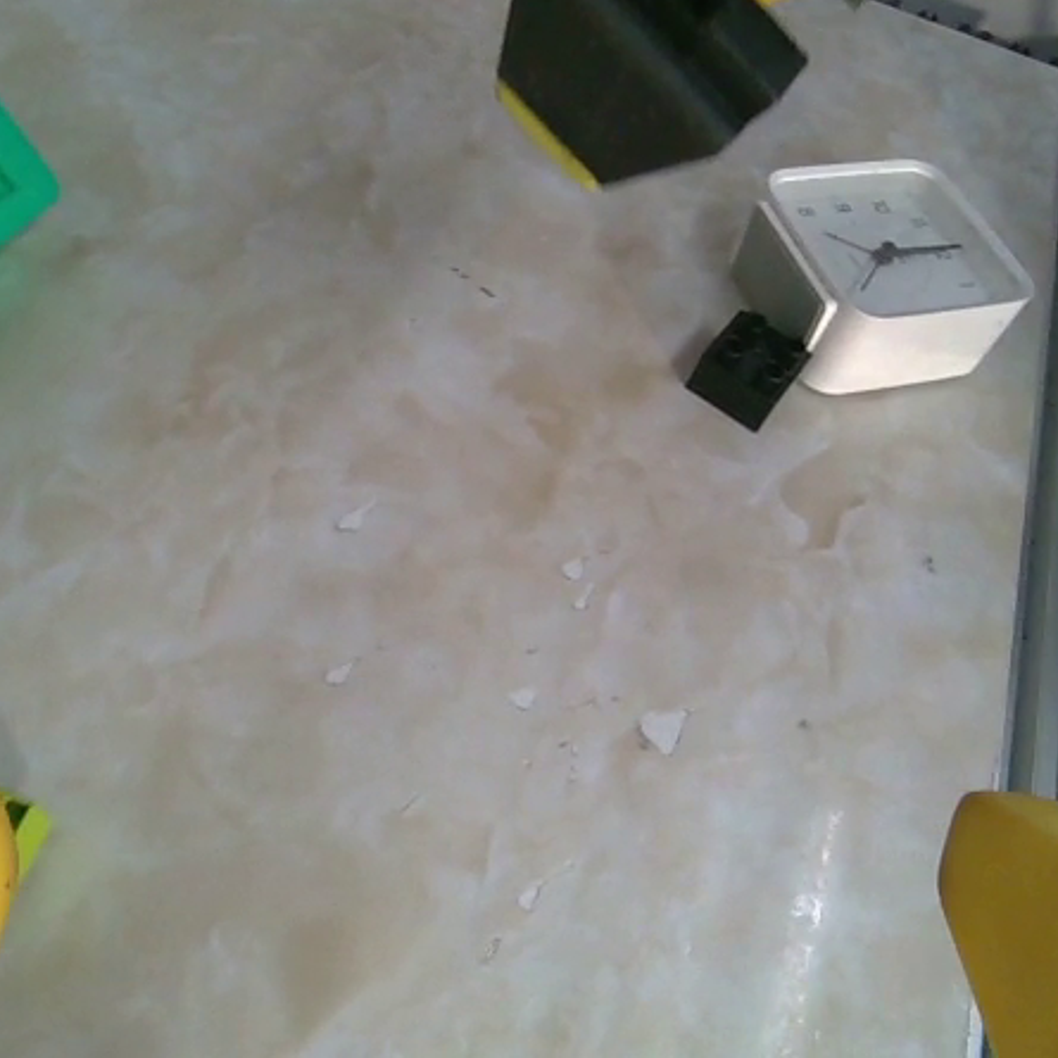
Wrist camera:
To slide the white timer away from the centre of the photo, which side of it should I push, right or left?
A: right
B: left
B
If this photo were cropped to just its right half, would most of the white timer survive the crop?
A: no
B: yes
B
